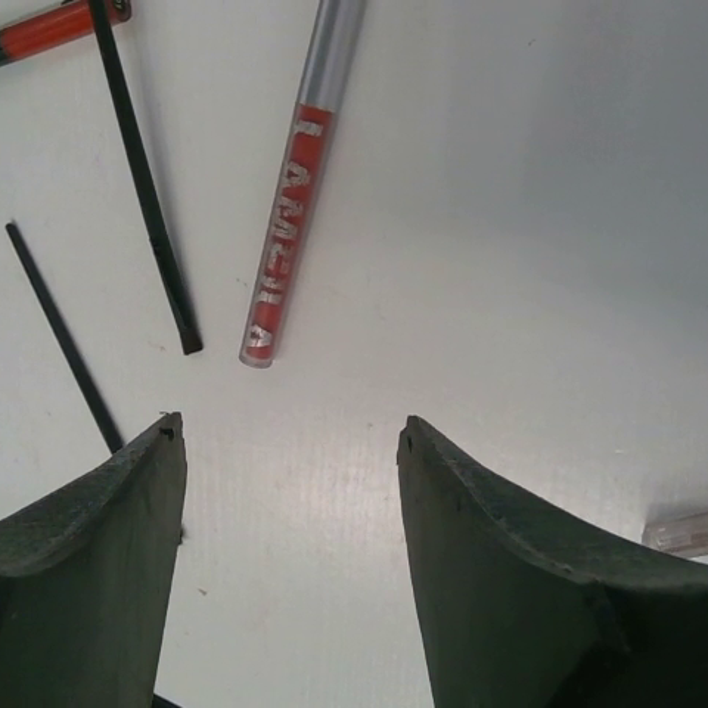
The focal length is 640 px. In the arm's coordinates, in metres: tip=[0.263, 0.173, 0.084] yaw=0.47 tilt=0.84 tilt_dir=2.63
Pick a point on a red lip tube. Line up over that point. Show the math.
Red lip tube: at (18, 43)
Going straight down, the gripper lands at: (415, 360)
Gap right in the image ≈ -0.179 m
Gap up in the image ≈ 0.119 m
Image right, in the arm's axes = (cos(yaw), sin(yaw)) = (cos(0.47), sin(0.47)) = (0.892, 0.453)
Image up, in the arm's axes = (-sin(yaw), cos(yaw)) = (-0.453, 0.892)
Move = gap right · image right + gap up · image up = -0.179 · (0.892, 0.453) + 0.119 · (-0.453, 0.892) = (-0.214, 0.025) m
New position = tip + move = (0.263, 0.173) + (-0.214, 0.025) = (0.049, 0.198) m
Distance to move = √((-0.214)² + 0.025²) = 0.215 m
Lined up before moving (within 0.02 m)? 0.215 ≥ 0.02, so no
